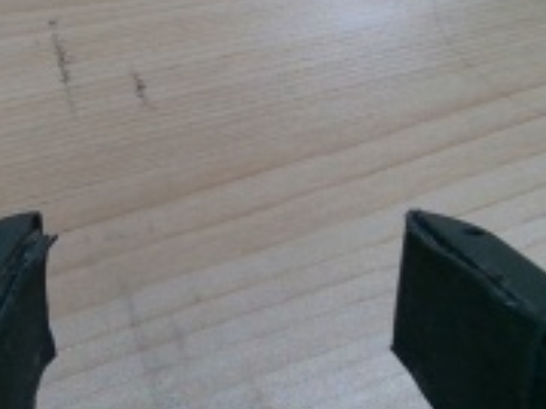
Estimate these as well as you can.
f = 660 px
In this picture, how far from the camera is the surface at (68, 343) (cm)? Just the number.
15.1
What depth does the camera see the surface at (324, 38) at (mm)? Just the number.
215
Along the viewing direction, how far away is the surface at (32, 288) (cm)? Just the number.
8.9
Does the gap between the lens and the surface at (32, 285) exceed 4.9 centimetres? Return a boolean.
true
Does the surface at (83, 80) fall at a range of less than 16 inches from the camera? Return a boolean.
true
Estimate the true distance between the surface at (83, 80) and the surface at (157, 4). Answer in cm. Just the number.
4.0
